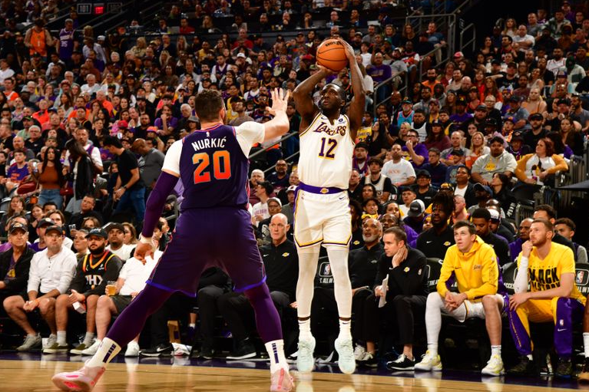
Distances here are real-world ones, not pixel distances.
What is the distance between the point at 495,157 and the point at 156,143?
19.6 ft

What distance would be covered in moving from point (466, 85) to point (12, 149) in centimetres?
901

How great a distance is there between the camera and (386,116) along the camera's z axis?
14343 mm

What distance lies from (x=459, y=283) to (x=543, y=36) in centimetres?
982

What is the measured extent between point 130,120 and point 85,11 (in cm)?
839

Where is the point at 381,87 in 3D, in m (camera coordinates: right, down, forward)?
(1.68, -2.12, 16.06)

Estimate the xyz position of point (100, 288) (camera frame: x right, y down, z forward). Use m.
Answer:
(-2.23, 1.06, 9.46)

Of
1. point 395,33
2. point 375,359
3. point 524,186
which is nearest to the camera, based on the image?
point 375,359

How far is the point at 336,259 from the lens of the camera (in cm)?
670

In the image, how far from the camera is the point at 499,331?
7662 millimetres

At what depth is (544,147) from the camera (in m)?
11.4

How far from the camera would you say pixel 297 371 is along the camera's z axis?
6.94 m

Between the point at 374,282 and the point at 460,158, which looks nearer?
the point at 374,282

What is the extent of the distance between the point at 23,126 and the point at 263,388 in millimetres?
13851

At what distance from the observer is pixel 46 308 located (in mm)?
9460

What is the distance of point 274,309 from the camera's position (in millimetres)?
5532

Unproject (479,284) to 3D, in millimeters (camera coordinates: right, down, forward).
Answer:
(1791, 862, 7999)

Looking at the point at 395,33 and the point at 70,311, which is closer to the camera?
the point at 70,311

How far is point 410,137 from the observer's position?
43.2 ft

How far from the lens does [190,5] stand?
74.3ft

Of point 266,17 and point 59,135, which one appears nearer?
point 59,135

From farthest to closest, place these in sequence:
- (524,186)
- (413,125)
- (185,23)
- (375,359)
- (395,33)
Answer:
(185,23), (395,33), (413,125), (524,186), (375,359)

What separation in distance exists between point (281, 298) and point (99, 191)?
5.72 m
